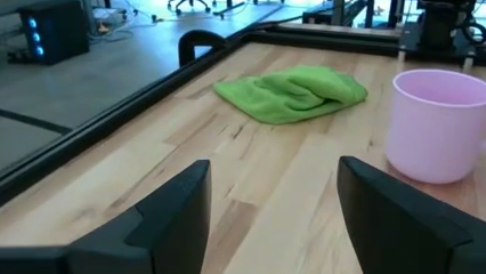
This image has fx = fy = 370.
**Question:** Compute the real length of the green cloth. Measure in centimeters.
**Answer:** 17.0 centimeters.

**Question:** From this photo, how wide is the green cloth (centimeters)?
**Answer:** 6.6 centimeters.

**Question:** The green cloth — depth (centimeters)?
**Answer:** 47.5 centimeters.

